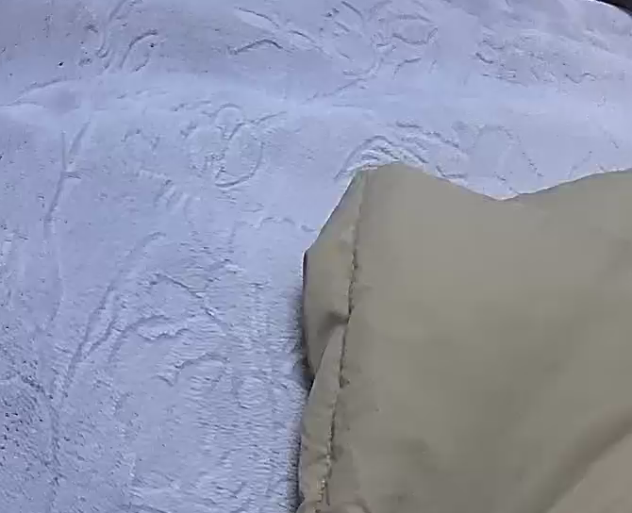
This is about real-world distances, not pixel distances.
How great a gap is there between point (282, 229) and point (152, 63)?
0.086 m

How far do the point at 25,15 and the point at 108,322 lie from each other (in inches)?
5.76

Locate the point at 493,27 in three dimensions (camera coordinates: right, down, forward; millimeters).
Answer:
(98, -130, 297)

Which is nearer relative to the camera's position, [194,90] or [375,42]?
[194,90]

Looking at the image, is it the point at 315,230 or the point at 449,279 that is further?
the point at 315,230

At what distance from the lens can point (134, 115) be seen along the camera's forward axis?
178mm

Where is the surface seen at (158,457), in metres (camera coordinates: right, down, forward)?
(-0.034, 0.043, 0.117)

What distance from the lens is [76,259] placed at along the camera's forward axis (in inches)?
5.50

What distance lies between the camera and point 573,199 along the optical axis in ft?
0.600

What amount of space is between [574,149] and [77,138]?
0.201m

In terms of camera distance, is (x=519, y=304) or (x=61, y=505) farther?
(x=519, y=304)

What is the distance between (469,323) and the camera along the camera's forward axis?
0.443ft

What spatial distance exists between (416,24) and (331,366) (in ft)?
0.686

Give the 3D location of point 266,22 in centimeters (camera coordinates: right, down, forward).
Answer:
(-1.8, -10.1, 23.4)

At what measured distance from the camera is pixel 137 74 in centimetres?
19.3

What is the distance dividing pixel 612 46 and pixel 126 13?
1.043 feet

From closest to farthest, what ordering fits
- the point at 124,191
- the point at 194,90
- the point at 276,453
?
the point at 276,453 → the point at 124,191 → the point at 194,90

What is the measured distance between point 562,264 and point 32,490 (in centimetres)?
14.4

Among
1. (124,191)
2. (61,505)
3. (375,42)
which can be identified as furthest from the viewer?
(375,42)

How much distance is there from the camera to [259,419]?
129mm

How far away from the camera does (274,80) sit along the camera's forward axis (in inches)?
8.34

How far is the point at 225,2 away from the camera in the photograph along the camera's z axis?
0.777 feet

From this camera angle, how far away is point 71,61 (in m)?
0.190
